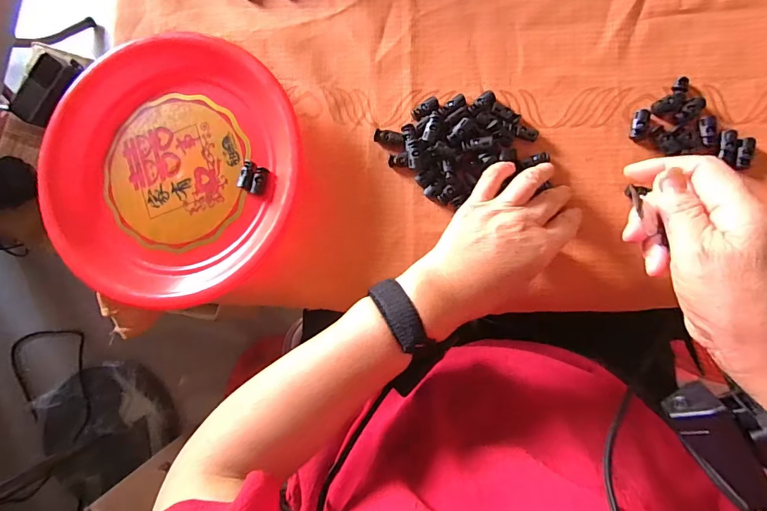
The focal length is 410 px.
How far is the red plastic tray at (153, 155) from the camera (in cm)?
40.4
